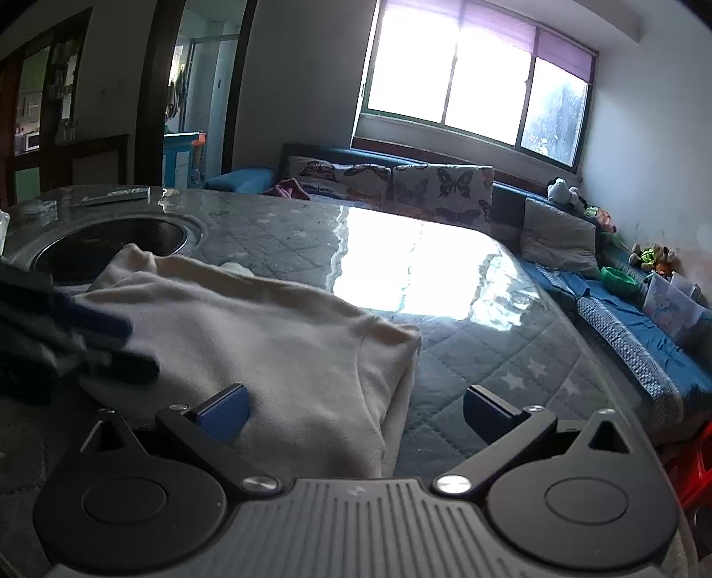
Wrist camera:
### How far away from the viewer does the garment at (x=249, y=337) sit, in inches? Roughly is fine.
around 8 inches

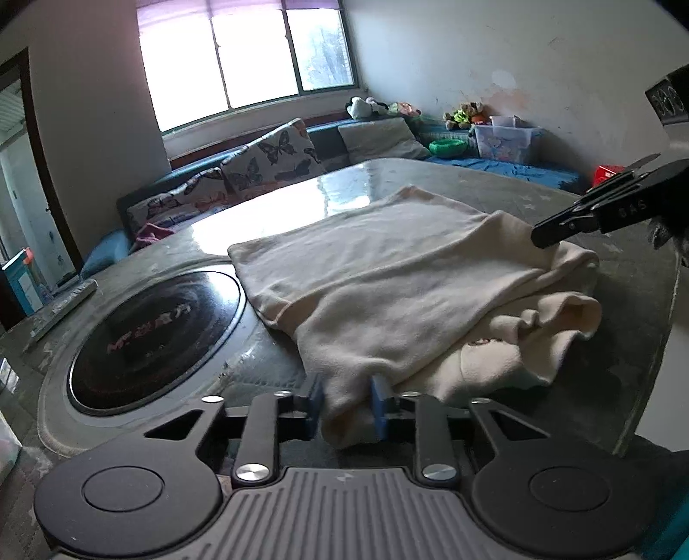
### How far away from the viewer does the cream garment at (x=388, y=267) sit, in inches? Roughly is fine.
around 10 inches

